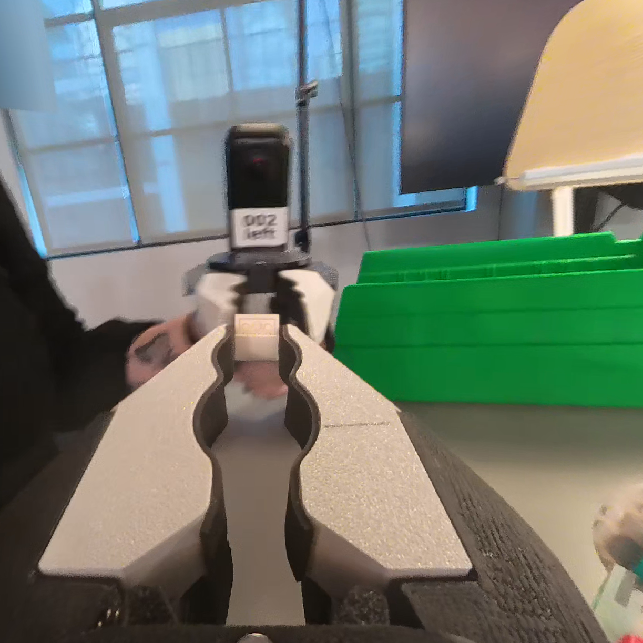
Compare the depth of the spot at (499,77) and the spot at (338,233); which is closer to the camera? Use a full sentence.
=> Between the spot at (499,77) and the spot at (338,233), the one that comes first in depth is the spot at (499,77).
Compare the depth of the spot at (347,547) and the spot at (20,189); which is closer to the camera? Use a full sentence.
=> Between the spot at (347,547) and the spot at (20,189), the one that comes first in depth is the spot at (347,547).
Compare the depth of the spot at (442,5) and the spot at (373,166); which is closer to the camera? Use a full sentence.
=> Between the spot at (442,5) and the spot at (373,166), the one that comes first in depth is the spot at (442,5).
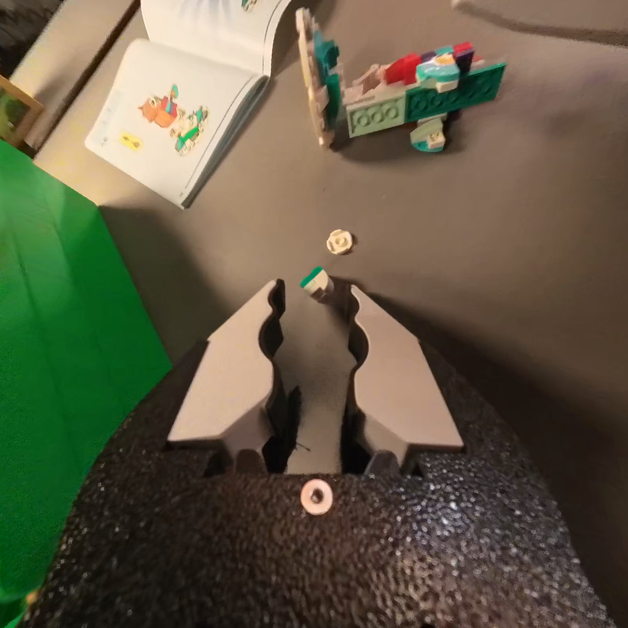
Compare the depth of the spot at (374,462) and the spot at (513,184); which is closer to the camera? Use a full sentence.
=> Between the spot at (374,462) and the spot at (513,184), the one that comes first in depth is the spot at (374,462).
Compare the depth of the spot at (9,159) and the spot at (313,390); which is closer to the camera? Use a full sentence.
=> Between the spot at (9,159) and the spot at (313,390), the one that comes first in depth is the spot at (313,390).
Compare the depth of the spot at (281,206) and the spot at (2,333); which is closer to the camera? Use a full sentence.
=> Between the spot at (281,206) and the spot at (2,333), the one that comes first in depth is the spot at (2,333).
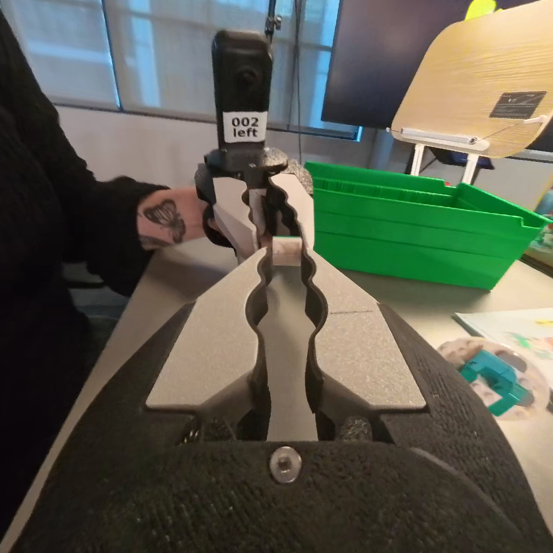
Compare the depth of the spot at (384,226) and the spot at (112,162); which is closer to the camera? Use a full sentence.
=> Between the spot at (384,226) and the spot at (112,162), the one that comes first in depth is the spot at (384,226).
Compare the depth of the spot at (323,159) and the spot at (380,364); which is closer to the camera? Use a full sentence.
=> Between the spot at (323,159) and the spot at (380,364), the one that comes first in depth is the spot at (380,364).
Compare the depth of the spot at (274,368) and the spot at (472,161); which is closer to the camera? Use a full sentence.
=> Between the spot at (274,368) and the spot at (472,161), the one that comes first in depth is the spot at (274,368).
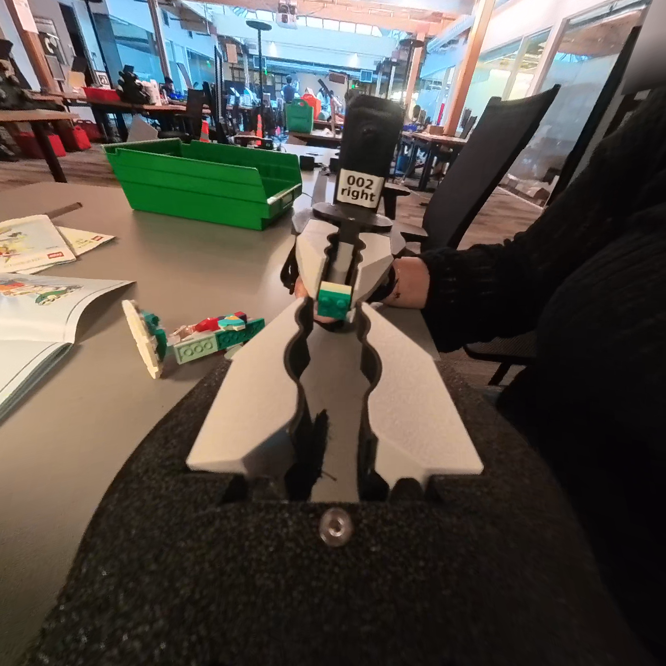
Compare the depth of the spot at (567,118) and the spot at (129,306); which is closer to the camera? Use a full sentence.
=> Between the spot at (567,118) and the spot at (129,306), the one that comes first in depth is the spot at (129,306).
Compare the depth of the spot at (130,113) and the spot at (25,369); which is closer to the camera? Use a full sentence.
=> Between the spot at (130,113) and the spot at (25,369), the one that comes first in depth is the spot at (25,369).
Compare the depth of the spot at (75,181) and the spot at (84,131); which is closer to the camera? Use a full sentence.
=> Between the spot at (75,181) and the spot at (84,131), the one that comes first in depth is the spot at (75,181).
